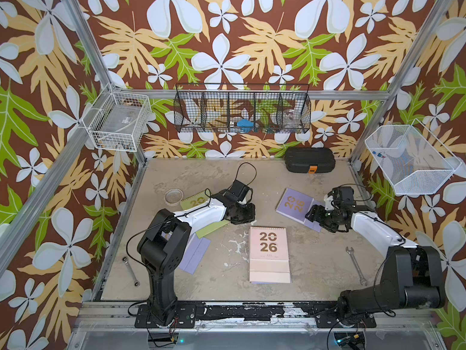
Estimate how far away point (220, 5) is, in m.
0.72
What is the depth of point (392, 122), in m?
0.96
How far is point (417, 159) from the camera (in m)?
0.82
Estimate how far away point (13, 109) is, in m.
0.54
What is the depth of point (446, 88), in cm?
71.1
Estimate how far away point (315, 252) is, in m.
0.91
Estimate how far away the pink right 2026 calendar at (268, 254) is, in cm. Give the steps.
True size ≈ 22.1 cm
Opposite edges: (266, 225), (270, 283)
Size in pixels = √((270 - 266)² + (283 - 225)²) = 58 px
Focal length ≈ 220 px
Distance = focal length × true size / size in pixels = 220 × 22.1 / 58 = 83.8 cm
